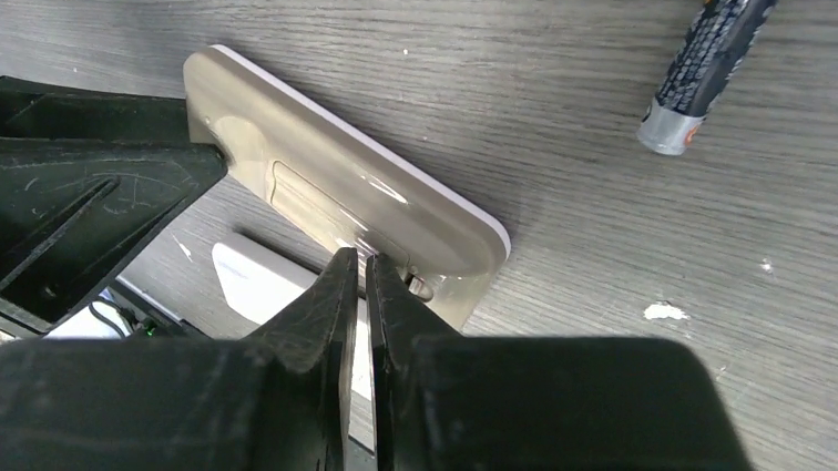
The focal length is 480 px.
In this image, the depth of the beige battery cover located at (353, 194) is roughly six inches.
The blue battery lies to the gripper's right.
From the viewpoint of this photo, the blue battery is three inches away.
